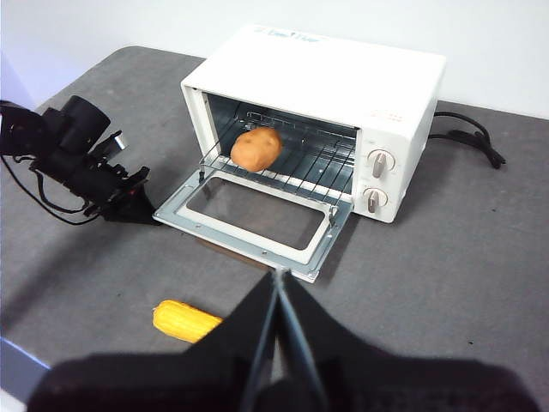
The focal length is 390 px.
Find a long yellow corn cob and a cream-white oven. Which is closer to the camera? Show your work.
Long yellow corn cob: at (184, 320), depth ≈ 51.6 cm
Cream-white oven: at (326, 69), depth ≈ 59.7 cm
Comparison: 51.6 < 59.7
Closer: long yellow corn cob
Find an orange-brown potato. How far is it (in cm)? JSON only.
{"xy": [256, 148], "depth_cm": 59.2}
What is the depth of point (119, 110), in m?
0.918
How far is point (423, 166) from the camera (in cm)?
73.2
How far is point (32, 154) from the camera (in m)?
0.527
